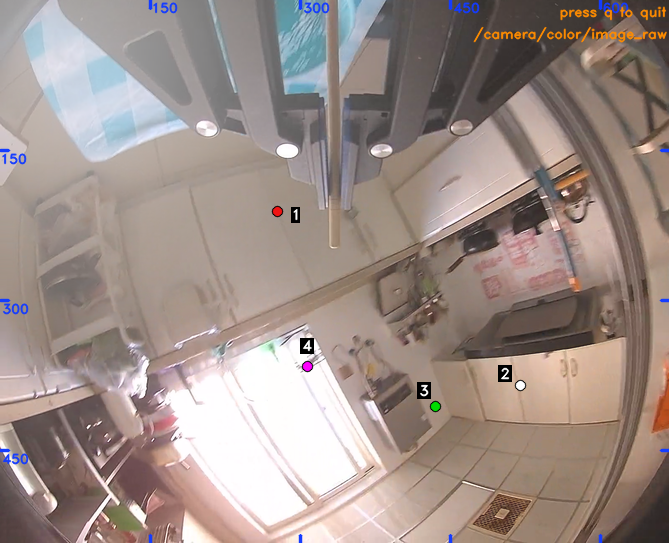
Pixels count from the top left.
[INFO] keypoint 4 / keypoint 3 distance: 1.17 m
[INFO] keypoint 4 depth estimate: 1.58 m
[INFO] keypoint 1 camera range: 1.16 m
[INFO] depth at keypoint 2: 1.21 m
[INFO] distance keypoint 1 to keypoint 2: 1.80 m
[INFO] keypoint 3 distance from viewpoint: 1.80 m
